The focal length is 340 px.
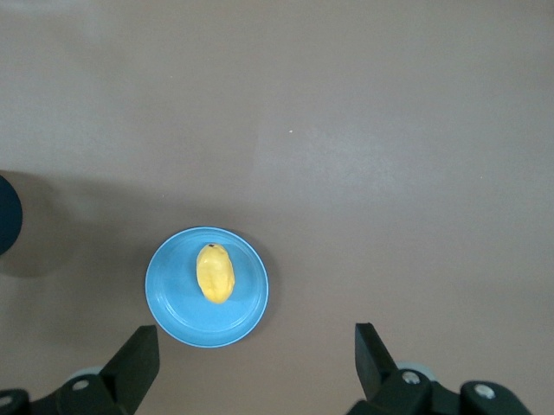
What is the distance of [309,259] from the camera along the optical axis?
0.546 metres

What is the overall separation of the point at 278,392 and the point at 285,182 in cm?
35.3

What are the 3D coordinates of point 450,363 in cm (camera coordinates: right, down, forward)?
(28.6, 25.9, 55.4)

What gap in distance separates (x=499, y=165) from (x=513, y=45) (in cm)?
18.6

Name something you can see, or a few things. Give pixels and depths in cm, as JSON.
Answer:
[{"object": "potato", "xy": [215, 273], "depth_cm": 48.5}]

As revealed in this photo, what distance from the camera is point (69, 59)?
1.738ft

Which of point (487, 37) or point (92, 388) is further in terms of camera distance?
point (487, 37)

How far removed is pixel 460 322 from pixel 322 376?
245mm

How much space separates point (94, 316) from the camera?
559mm

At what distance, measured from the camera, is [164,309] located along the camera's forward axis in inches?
21.43

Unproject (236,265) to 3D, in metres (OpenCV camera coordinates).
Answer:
(-0.068, 0.092, 0.539)

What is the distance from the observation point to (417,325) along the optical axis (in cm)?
55.0

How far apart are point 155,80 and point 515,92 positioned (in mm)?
568

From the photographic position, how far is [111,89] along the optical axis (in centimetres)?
53.2

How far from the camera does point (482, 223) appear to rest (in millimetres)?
536

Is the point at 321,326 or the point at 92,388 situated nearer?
the point at 92,388

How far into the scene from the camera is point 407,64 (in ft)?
1.708
